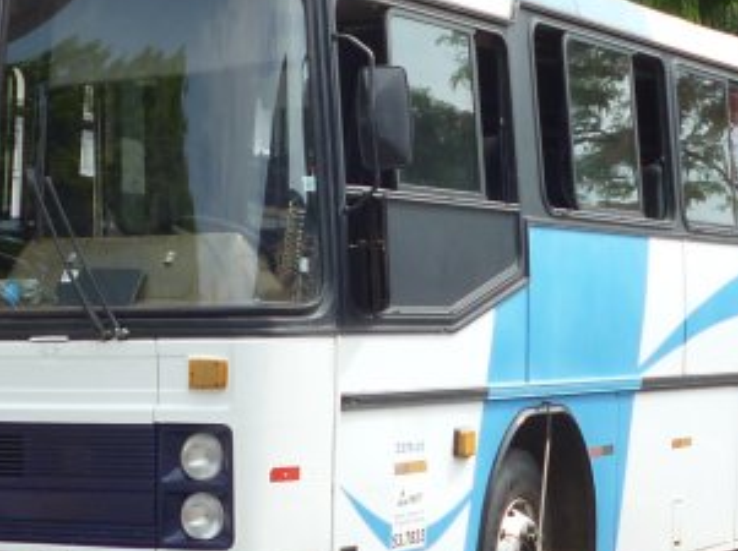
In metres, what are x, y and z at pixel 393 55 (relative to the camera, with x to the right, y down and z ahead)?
(0.10, -0.89, 8.36)

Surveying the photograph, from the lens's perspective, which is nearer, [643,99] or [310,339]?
[310,339]

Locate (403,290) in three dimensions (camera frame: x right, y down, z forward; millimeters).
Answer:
(137, 59, 8203)

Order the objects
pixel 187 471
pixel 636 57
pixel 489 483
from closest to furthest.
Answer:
pixel 187 471
pixel 489 483
pixel 636 57

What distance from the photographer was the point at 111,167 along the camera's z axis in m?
7.72

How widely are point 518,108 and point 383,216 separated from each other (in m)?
1.61

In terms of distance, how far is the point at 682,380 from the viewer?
10916 millimetres

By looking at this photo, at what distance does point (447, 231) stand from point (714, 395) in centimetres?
330

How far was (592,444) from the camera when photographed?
9830mm

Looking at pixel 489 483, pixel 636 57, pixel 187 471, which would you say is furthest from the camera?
pixel 636 57

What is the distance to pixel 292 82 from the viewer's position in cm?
768

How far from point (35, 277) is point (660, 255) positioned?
3974 millimetres

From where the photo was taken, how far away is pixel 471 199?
8825mm

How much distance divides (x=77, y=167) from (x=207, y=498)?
1.37 meters

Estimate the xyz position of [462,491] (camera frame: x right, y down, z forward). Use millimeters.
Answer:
(392, 907, 8646)

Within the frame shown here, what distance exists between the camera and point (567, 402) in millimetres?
9609

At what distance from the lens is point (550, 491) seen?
9750mm

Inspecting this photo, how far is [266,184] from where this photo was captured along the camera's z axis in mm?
7581

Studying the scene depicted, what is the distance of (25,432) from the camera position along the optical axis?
25.2ft

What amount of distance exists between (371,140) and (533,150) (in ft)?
5.78

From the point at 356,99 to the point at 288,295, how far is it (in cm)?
85

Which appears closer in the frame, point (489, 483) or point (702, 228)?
point (489, 483)

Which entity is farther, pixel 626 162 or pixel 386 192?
pixel 626 162
